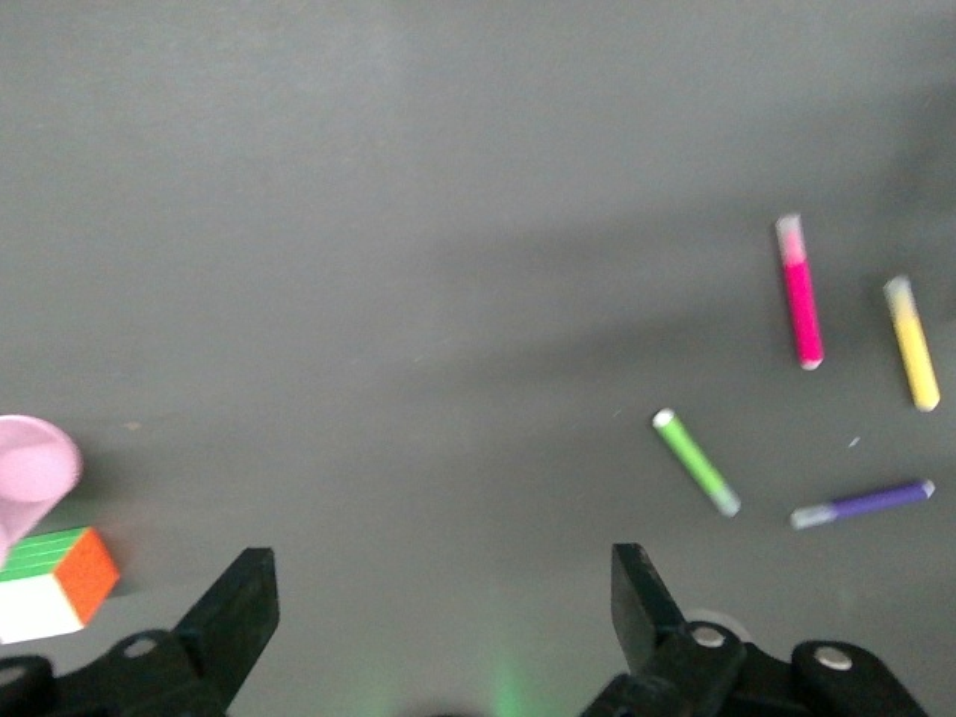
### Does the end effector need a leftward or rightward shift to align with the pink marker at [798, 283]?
Right

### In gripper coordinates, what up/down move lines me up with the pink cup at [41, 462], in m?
Down 0.037 metres

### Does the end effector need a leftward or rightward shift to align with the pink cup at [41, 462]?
Left

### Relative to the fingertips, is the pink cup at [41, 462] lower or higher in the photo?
Higher

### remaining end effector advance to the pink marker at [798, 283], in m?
0.303 metres

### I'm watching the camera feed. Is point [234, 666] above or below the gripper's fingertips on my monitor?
Below

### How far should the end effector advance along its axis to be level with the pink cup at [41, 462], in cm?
27.3 centimetres

